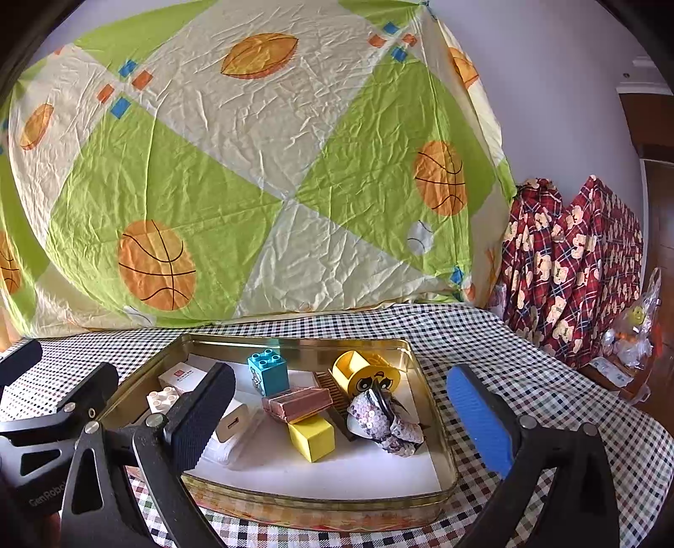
please estimate depth for the yellow block at (312, 438)
[mm] Roughly is fine. Tell me briefly.
169 mm, roughly.

checking depth order, the copper-coloured box at (299, 404) or the basketball-print sheet at (252, 168) nearer the camera? Tell me briefly.
The closer one is the copper-coloured box.

The white carton at (185, 375) is less than 500 mm from camera, true?
Yes

